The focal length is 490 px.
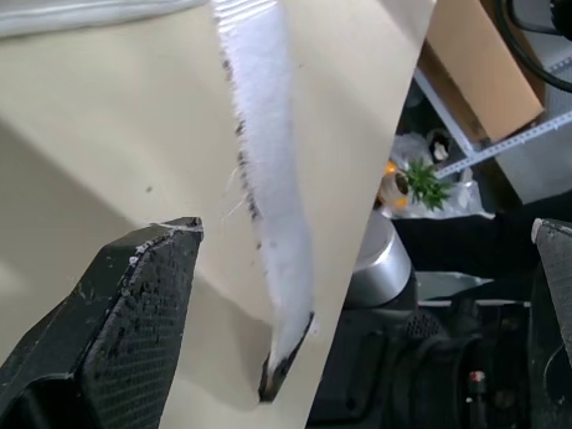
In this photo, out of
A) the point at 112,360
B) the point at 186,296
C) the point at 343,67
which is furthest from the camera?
the point at 343,67

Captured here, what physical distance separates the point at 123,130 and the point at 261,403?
2.92 inches

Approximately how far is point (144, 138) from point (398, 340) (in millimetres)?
228

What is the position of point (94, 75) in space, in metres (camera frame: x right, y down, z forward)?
(-0.045, -0.033, 0.117)

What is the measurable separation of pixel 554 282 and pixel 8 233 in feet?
0.345

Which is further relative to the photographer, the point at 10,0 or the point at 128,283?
the point at 10,0

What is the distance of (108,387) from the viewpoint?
0.219ft

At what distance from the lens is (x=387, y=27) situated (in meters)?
0.265

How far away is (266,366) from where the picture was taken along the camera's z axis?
12.2 centimetres

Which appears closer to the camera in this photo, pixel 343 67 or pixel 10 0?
pixel 10 0

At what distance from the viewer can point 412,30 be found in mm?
281

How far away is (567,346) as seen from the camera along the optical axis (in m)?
0.089

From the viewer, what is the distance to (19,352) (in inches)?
2.55

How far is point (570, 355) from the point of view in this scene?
3.45 inches

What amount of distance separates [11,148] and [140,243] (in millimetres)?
43

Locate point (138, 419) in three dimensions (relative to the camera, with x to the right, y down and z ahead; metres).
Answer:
(-0.022, 0.030, 0.075)

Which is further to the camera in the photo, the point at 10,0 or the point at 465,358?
the point at 465,358

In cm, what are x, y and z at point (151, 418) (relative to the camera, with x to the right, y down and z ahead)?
(-2.1, 3.2, 7.9)

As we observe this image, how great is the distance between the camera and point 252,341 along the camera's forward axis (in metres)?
0.118

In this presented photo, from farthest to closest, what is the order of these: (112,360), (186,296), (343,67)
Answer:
(343,67), (186,296), (112,360)

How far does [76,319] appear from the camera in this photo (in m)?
0.067

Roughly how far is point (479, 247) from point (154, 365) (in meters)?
0.867

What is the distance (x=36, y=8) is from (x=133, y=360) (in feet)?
0.262
